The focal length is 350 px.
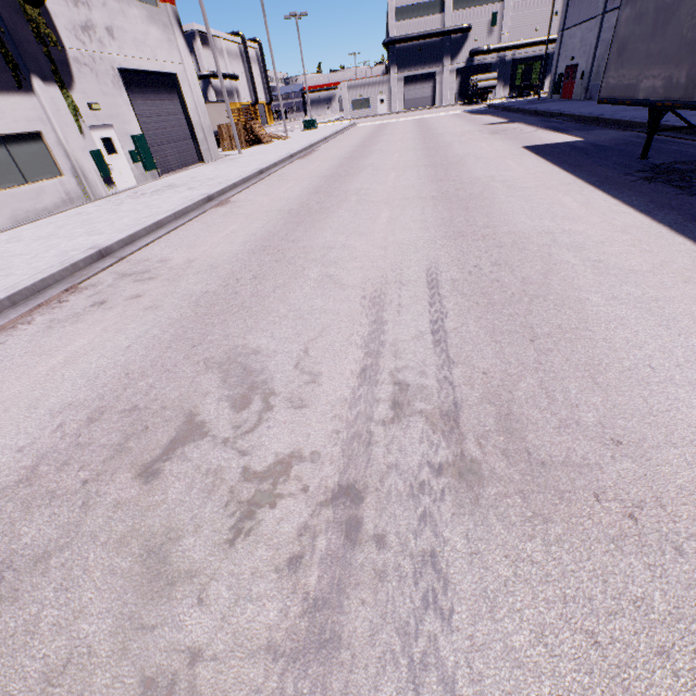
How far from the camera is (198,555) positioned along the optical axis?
2.14m

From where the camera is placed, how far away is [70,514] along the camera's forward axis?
8.14 feet

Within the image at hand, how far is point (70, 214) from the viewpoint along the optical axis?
37.7 ft

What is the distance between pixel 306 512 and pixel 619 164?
38.5ft

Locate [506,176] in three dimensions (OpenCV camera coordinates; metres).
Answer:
(4.37, -4.73, 9.62)

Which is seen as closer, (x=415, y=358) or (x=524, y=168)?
(x=415, y=358)

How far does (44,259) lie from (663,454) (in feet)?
33.2

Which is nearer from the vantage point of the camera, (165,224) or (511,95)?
(165,224)

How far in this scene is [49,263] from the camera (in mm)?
6934

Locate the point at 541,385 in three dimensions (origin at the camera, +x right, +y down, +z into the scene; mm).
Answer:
(1647, 320, 2969)

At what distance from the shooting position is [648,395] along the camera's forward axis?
2.74 metres

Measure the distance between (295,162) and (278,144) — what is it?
1113 cm

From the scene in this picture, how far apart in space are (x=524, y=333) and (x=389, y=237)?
3703mm

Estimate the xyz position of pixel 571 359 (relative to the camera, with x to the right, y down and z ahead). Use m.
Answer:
(2.05, 0.10, 3.19)

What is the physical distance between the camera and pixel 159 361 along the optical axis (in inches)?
157

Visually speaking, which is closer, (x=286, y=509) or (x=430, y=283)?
(x=286, y=509)

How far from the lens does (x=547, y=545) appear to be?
1953 mm

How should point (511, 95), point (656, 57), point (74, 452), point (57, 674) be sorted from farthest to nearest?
point (511, 95) → point (656, 57) → point (74, 452) → point (57, 674)

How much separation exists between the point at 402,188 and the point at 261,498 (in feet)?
31.6

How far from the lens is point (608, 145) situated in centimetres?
1166

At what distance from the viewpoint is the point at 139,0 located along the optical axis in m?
17.2

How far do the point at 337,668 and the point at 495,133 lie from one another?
22.3m

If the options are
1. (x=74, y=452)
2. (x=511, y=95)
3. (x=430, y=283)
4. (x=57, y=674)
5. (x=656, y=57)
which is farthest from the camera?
(x=511, y=95)
